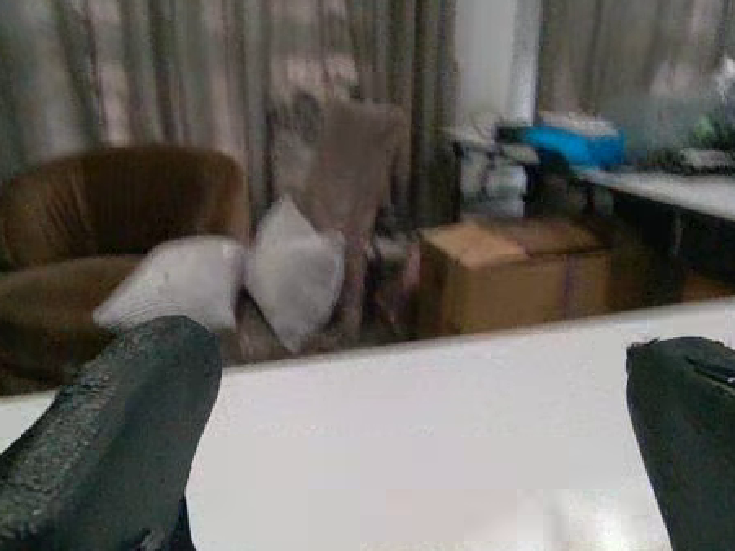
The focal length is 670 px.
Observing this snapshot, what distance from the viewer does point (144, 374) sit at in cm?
7.6

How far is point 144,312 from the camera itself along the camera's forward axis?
112.9cm

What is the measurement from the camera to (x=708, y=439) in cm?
7.8

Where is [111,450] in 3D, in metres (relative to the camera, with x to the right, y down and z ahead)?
(-0.026, 0.018, 0.066)

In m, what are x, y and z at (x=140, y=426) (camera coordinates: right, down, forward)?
(-0.025, 0.017, 0.072)

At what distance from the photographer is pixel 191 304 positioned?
3.778ft

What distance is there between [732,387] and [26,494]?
2.96 inches

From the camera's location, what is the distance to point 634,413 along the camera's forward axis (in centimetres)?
9.9

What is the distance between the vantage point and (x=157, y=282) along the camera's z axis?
1.179 metres

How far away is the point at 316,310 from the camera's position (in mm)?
1195

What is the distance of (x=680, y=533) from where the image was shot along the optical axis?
0.282 feet

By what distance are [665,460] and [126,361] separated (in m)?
0.071

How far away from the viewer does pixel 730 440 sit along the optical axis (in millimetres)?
74

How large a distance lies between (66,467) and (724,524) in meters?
0.072

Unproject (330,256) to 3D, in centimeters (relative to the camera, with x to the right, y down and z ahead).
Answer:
(-6.8, -3.2, 119.7)
